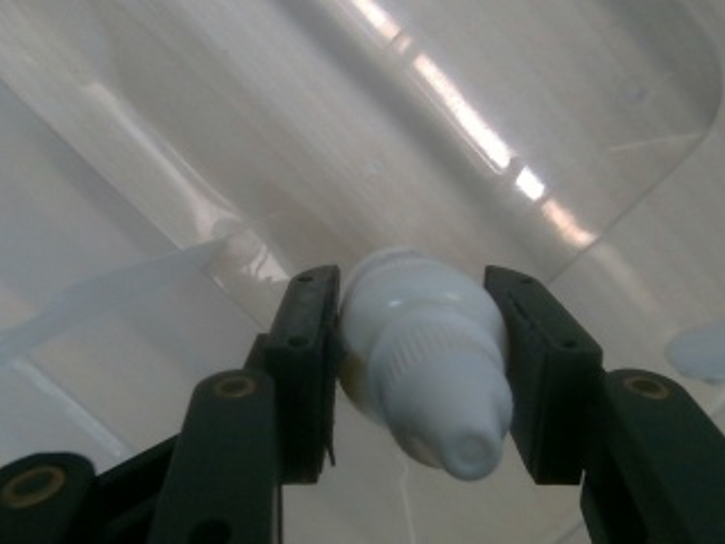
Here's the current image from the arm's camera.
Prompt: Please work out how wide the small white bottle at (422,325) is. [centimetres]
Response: 2.7 centimetres

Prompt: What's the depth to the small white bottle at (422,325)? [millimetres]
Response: 76 millimetres

